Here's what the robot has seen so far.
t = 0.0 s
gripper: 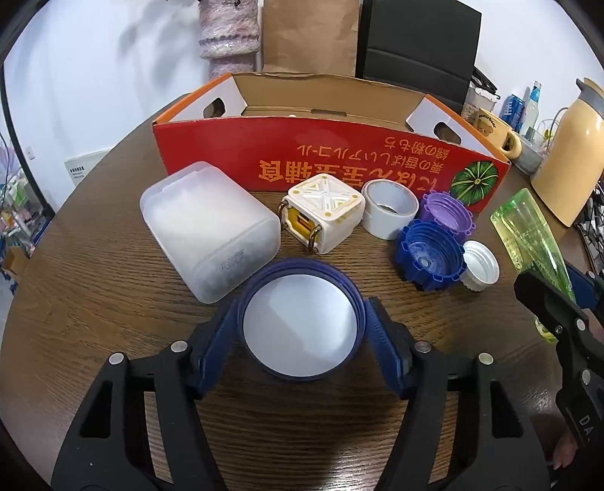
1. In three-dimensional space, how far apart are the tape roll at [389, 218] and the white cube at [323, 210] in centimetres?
5.1 centimetres
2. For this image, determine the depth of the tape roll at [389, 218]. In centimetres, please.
15.3 centimetres
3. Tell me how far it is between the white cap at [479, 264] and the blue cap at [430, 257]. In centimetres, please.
4.5 centimetres
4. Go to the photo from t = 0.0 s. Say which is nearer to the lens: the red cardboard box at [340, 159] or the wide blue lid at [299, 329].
the wide blue lid
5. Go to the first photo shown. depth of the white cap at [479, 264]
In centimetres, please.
14.0 centimetres
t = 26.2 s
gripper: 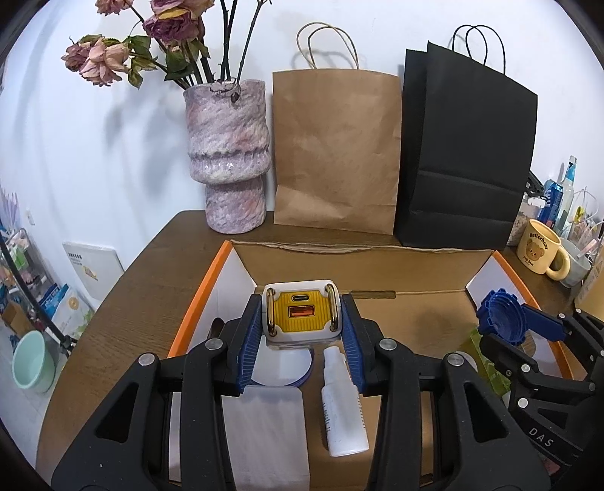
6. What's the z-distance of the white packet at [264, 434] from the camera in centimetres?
11.1 centimetres
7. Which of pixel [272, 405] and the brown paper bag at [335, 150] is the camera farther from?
the brown paper bag at [335, 150]
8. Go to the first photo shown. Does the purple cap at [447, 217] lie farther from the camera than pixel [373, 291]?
yep
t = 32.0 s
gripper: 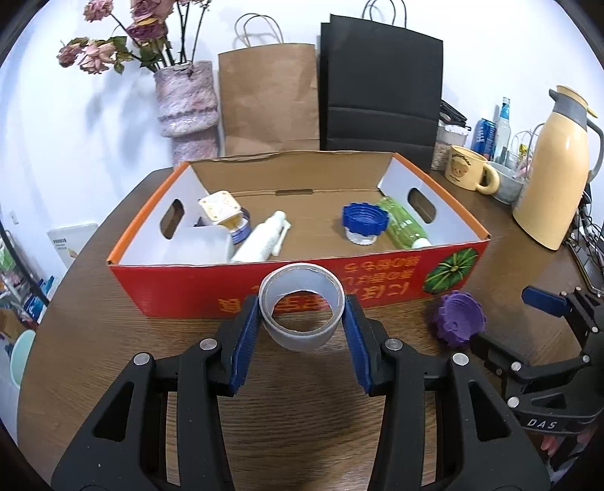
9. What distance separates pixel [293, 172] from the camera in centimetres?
33.9 centimetres
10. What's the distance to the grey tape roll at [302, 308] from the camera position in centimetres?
18.1 centimetres
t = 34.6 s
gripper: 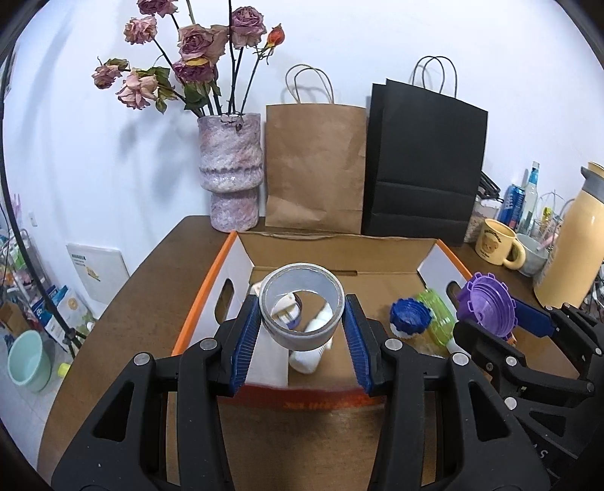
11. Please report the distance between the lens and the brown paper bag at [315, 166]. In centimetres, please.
44.2 centimetres
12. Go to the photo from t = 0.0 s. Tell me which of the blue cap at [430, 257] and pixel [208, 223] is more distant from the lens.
the blue cap at [430, 257]
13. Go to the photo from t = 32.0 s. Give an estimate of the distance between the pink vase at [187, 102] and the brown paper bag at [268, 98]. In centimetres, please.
16.0 centimetres
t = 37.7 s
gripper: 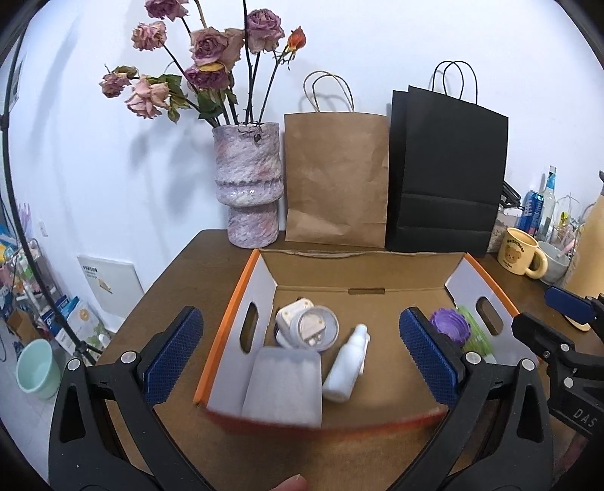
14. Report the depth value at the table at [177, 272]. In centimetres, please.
37.7 centimetres
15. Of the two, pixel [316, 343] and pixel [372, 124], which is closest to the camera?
pixel [316, 343]
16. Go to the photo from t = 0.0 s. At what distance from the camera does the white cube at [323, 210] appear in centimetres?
13.7 centimetres
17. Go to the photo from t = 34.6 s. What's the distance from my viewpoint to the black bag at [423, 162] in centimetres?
38.4 centimetres
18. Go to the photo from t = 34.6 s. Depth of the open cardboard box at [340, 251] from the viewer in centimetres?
34.6 centimetres
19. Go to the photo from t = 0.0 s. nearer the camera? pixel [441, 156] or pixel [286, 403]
pixel [286, 403]
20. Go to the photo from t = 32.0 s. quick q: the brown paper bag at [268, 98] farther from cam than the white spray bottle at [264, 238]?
yep
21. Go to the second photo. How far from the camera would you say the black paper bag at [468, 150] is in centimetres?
26.2 centimetres
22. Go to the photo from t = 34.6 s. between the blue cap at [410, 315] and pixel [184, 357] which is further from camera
the blue cap at [410, 315]
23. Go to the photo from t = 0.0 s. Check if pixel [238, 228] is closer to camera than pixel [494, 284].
yep
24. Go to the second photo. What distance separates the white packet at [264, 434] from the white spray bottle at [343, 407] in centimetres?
5.9 centimetres
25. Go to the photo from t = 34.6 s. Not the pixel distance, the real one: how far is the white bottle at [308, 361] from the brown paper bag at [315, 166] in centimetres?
35.5 centimetres
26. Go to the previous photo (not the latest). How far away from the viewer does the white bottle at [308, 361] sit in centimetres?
20.1 centimetres
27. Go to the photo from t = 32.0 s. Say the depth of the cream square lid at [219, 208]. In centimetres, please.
25.3 centimetres
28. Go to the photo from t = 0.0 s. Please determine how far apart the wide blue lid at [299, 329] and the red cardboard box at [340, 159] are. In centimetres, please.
12.1 centimetres
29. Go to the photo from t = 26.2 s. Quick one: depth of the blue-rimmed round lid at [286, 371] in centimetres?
16.9 centimetres
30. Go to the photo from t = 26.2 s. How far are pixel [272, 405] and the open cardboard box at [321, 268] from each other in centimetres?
15.0 centimetres
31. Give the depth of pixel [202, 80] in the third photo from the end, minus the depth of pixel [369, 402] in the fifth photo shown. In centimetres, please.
15.1 centimetres
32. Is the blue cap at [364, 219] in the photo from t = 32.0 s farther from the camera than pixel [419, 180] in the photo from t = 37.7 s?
nope
